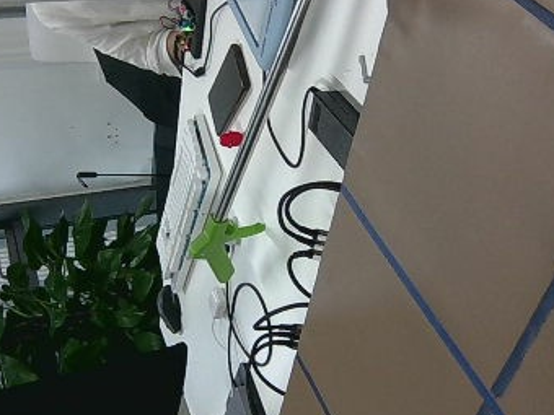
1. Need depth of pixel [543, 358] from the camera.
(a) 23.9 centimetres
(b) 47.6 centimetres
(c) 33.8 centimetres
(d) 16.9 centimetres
b
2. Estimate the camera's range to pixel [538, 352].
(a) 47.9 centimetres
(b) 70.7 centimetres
a
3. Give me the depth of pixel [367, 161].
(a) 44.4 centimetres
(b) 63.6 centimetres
b
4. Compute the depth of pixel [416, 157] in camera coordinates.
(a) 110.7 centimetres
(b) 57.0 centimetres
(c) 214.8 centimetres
b
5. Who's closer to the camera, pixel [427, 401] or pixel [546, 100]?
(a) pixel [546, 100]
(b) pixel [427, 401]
a
